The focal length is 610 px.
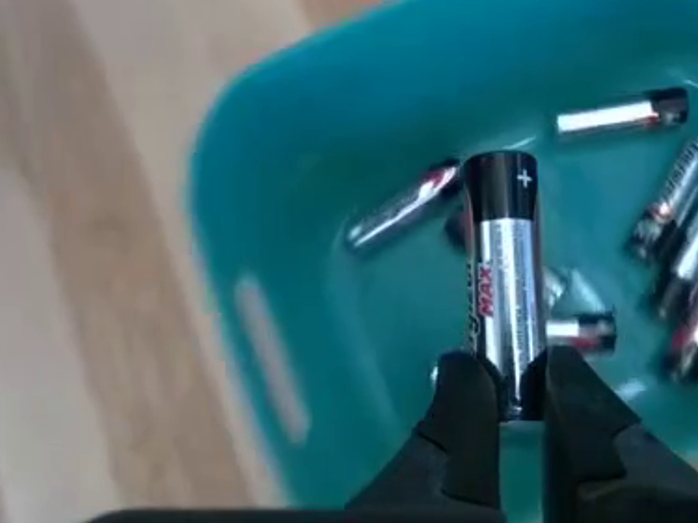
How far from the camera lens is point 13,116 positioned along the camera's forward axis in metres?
0.288

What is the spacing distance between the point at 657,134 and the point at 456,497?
0.691 ft

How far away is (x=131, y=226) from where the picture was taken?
261 millimetres

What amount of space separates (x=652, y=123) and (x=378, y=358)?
0.135 metres

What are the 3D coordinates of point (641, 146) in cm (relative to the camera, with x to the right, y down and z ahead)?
(11.3, -4.5, 22.4)

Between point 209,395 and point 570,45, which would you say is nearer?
point 570,45

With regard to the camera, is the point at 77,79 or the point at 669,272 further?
the point at 77,79

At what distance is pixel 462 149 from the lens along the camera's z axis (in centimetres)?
23.4

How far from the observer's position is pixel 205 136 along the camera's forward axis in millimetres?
170

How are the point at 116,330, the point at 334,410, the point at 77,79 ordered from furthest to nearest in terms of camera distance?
the point at 77,79
the point at 116,330
the point at 334,410

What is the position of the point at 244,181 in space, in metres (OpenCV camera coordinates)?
(-0.031, -0.024, 0.190)

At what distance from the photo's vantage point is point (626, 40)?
0.680ft

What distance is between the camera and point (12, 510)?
239mm

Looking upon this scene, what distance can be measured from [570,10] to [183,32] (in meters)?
0.172

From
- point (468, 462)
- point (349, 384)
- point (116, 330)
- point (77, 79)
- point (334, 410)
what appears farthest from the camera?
point (77, 79)

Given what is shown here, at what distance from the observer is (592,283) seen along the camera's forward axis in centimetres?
21.5

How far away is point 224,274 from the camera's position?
0.166 metres

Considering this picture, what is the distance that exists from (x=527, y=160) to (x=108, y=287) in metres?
0.199

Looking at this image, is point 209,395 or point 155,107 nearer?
point 209,395

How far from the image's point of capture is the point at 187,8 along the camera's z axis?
28.5cm

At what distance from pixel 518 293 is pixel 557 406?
25 millimetres

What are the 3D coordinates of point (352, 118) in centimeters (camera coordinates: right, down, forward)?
(0.2, -4.7, 20.2)

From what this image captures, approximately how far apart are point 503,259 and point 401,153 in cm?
13.2
